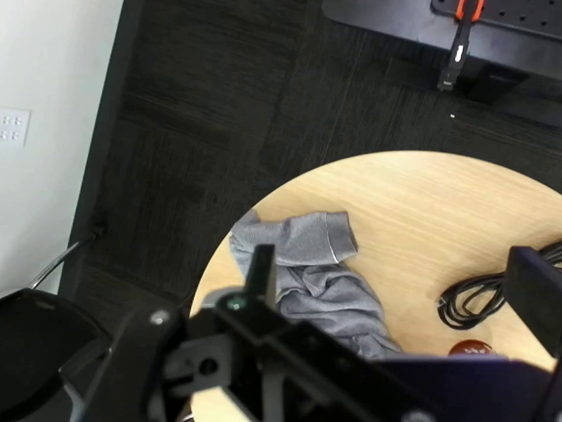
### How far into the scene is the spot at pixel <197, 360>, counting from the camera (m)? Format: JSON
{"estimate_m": 0.11}

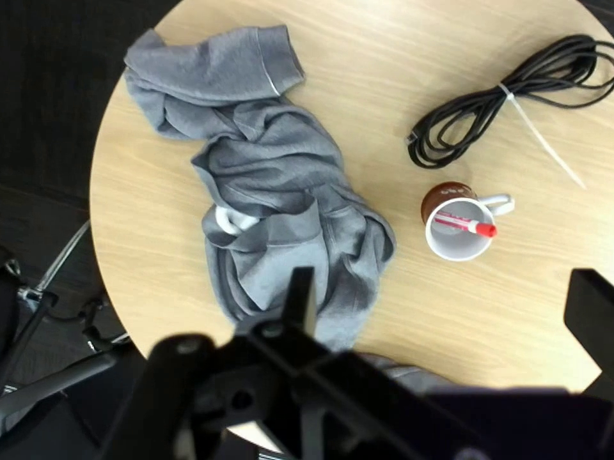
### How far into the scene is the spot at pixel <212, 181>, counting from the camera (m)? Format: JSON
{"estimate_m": 0.66}

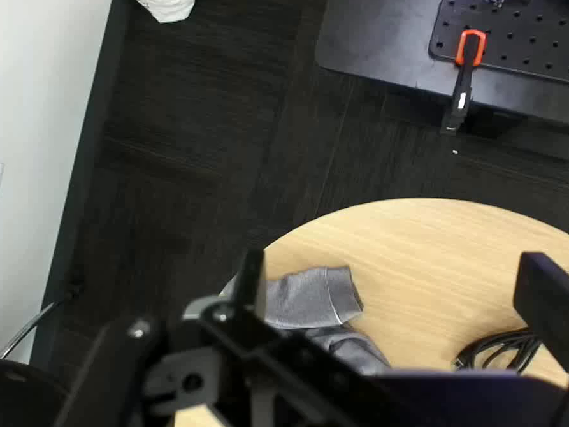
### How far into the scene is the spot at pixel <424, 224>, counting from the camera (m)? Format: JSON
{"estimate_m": 0.77}

